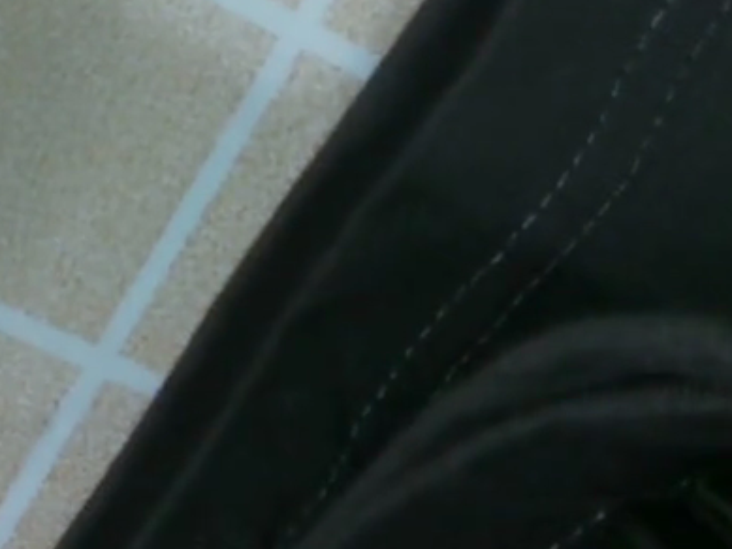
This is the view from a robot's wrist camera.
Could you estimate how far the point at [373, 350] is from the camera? From the lens, the point at [373, 350] is about 17.4 centimetres away.
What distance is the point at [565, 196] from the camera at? The point at [565, 196] is at a depth of 17.3 centimetres.
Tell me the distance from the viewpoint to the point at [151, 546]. The camera is separated from the point at [151, 546] by 17.7 centimetres.
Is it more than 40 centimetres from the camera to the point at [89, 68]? no
